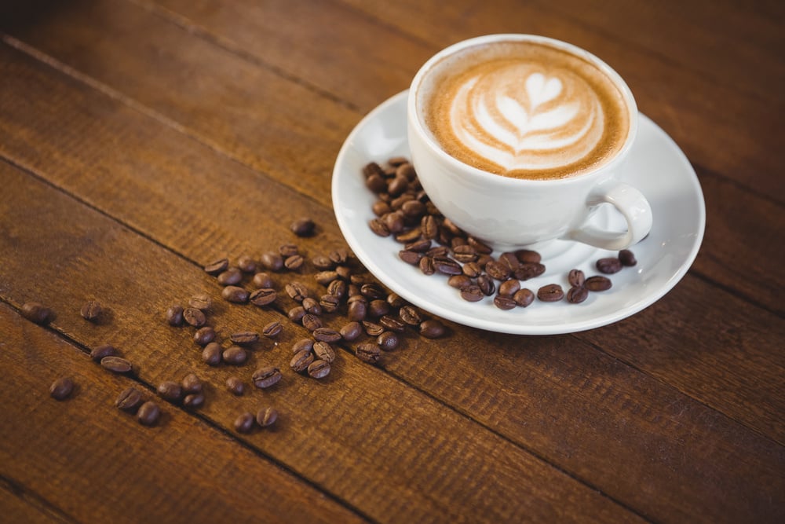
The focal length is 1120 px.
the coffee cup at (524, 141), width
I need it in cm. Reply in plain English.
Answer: From the image, the width of the coffee cup at (524, 141) is estimated at 11.1 centimeters.
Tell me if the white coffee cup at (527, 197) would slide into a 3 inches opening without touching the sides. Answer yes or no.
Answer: no
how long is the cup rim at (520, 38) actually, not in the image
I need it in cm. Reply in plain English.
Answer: The length of the cup rim at (520, 38) is about 9.4 centimeters.
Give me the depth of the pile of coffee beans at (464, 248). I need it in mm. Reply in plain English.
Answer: From the viewpoint of this photo, the pile of coffee beans at (464, 248) is 471 millimeters away.
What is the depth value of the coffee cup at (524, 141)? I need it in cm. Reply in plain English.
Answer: Along the camera's viewing axis, the coffee cup at (524, 141) is 45.3 centimeters out.
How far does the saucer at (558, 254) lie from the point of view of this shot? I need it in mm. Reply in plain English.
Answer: The saucer at (558, 254) appears at a camera distance of 480 millimeters.
